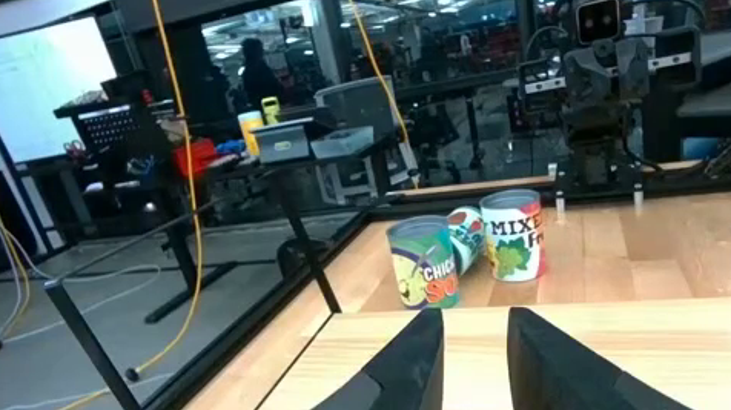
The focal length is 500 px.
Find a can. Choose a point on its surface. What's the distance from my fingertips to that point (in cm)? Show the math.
Where the fingertips would meet: pixel (473, 327), depth ≈ 11.0 cm
Can: pixel (424, 260), depth ≈ 48.4 cm
Forward = object depth − fingertip depth = 48.4 − 11.0 = 37.4 cm
Right of the fingertips ≈ -1.3 cm
Down from the fingertips ≈ 0.0 cm
Total distance = √(forward² + right² + down²) = √(37.4² + (-1.3)² + 0.0²) = 37.4 cm
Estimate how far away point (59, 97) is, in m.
3.499
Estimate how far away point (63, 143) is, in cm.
357.5
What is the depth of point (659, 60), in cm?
52.9
